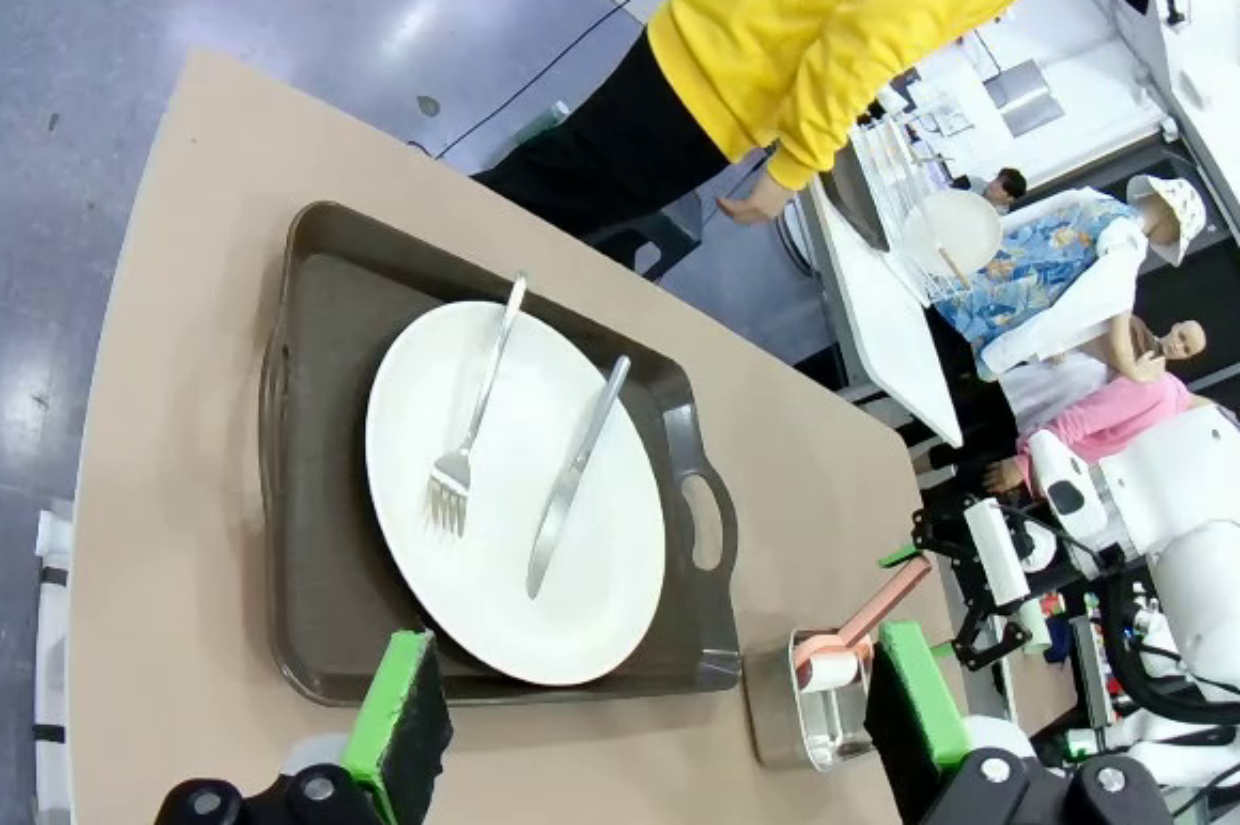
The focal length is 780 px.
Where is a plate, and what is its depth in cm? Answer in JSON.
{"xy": [569, 635], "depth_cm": 47.6}
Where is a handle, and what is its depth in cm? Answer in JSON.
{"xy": [522, 283], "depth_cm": 51.4}
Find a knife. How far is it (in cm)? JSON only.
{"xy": [565, 490], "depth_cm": 52.3}
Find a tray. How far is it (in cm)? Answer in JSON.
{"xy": [360, 281], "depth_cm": 45.6}
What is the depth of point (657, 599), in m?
0.545
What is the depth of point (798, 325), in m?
3.368
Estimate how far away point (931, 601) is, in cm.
110.8
